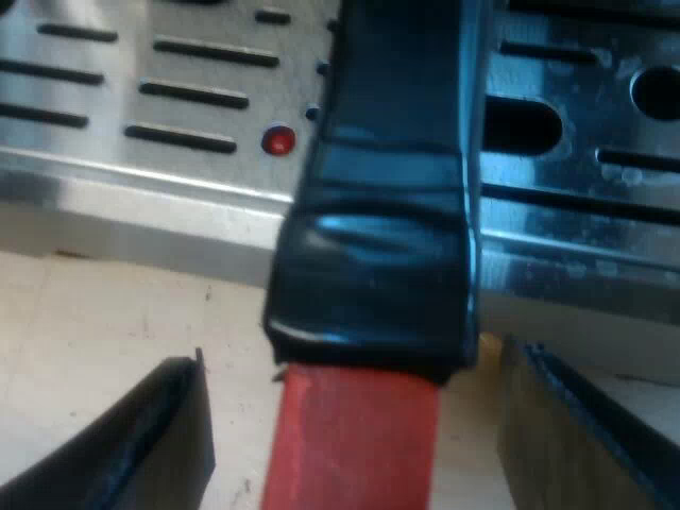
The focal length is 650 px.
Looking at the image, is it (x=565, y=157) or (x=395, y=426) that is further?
(x=565, y=157)

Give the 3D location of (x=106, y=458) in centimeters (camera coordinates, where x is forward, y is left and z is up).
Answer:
(8.5, 3.2, -2.5)

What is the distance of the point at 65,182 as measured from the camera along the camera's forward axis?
0.20 metres

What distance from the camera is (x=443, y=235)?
0.278 feet

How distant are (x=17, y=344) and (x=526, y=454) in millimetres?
208

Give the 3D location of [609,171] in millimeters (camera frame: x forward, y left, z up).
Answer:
(181, -72, 26)

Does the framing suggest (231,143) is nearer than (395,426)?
No

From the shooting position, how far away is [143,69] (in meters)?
0.20

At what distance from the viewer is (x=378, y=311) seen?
82 millimetres

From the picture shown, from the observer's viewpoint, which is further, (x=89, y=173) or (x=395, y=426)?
(x=89, y=173)

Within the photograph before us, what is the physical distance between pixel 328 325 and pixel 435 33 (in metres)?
0.05

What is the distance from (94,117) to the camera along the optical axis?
200 mm

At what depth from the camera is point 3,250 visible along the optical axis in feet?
0.79

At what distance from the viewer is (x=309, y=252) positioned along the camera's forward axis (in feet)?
0.28

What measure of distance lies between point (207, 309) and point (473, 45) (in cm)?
17.1

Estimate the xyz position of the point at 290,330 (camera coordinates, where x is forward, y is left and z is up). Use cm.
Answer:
(8.2, 0.7, -0.8)

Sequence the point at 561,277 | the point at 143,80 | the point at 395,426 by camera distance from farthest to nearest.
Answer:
the point at 143,80 → the point at 561,277 → the point at 395,426

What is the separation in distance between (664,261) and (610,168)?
0.03m

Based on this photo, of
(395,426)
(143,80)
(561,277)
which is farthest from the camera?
(143,80)

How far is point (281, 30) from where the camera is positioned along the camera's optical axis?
0.20 m

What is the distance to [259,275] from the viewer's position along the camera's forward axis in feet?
0.70

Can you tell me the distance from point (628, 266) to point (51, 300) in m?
0.20

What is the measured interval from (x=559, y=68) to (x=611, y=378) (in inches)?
4.19
